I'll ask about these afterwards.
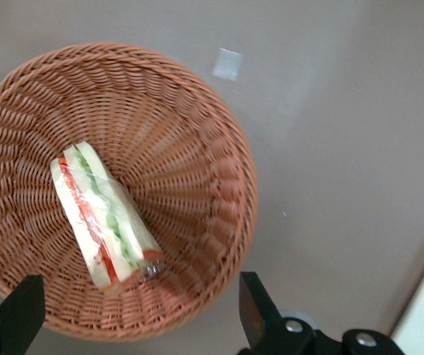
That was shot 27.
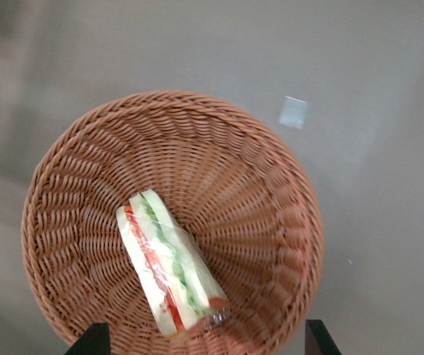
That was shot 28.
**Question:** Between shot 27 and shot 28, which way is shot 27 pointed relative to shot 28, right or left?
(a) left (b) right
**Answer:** (b)

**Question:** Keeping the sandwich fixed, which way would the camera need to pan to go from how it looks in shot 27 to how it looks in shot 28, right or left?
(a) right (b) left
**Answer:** (b)

